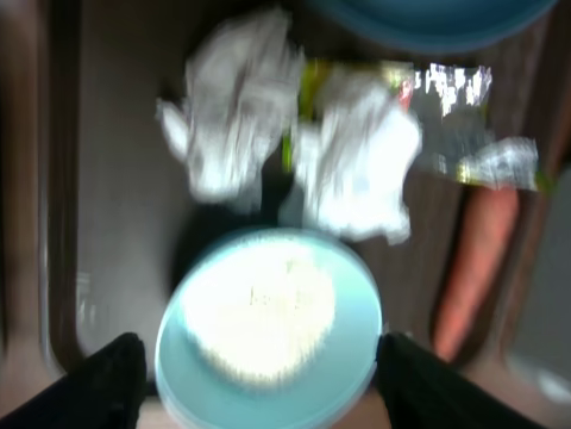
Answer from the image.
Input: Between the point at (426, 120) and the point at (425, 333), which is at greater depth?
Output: point at (425, 333)
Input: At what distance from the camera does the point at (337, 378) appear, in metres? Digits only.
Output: 0.229
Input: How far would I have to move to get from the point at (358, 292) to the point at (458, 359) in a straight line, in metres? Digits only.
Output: 0.136
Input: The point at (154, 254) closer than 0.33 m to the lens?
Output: Yes
